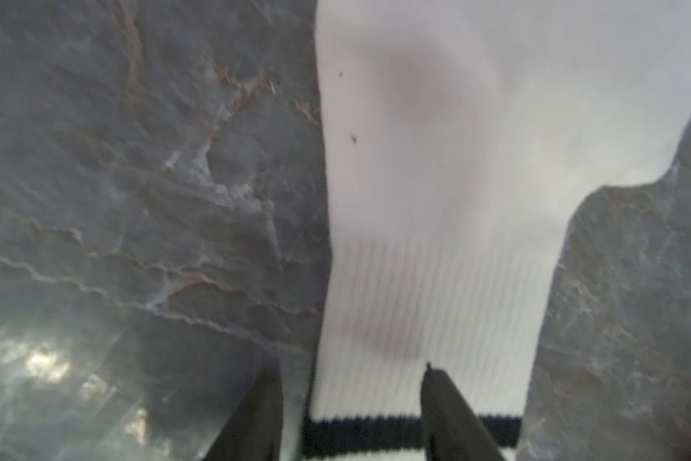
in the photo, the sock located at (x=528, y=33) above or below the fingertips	Above
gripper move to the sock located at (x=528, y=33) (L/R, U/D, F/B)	Right by 5 centimeters / up by 8 centimeters / forward by 5 centimeters
